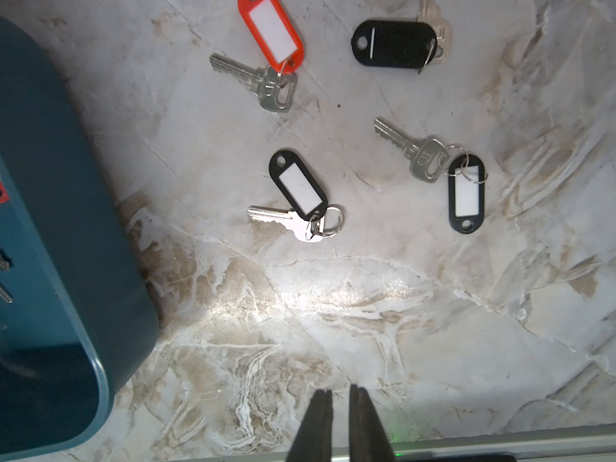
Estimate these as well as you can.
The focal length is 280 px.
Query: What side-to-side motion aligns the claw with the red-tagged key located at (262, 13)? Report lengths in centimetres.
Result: left 4.7 centimetres
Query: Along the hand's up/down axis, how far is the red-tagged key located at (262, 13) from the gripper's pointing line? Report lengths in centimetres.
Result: up 12.7 centimetres
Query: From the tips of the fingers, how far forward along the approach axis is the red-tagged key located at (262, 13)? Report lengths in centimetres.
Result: 13.6 centimetres
